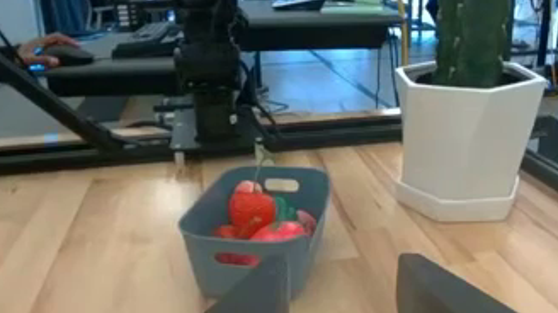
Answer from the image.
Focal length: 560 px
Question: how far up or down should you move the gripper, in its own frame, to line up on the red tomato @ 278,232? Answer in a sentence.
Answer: The up/down move of the end effector in its own frame that lines it up with the red tomato @ 278,232 is 136 mm down.

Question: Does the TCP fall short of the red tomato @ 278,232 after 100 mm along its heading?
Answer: yes

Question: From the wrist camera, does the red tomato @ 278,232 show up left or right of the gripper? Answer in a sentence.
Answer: Measured against the claw, the red tomato @ 278,232 lies left.

